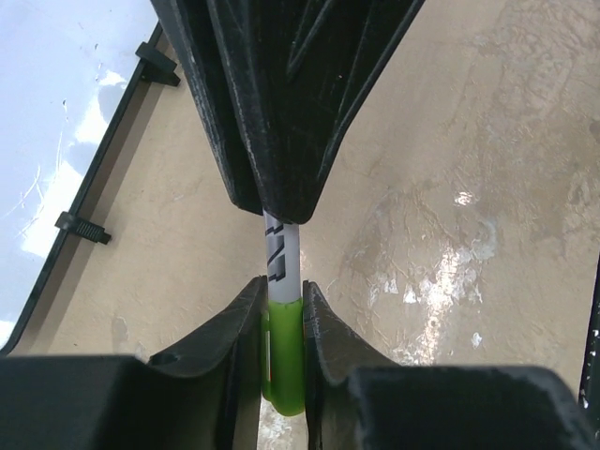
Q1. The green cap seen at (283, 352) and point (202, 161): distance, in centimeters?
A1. about 23.4cm

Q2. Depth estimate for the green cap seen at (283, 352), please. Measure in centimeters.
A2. about 11.3cm

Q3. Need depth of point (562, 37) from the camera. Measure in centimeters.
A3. about 30.7cm

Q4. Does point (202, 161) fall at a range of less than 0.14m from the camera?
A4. no

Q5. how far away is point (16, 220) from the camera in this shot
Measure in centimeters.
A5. about 26.0cm

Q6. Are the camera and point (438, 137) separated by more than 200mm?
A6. yes

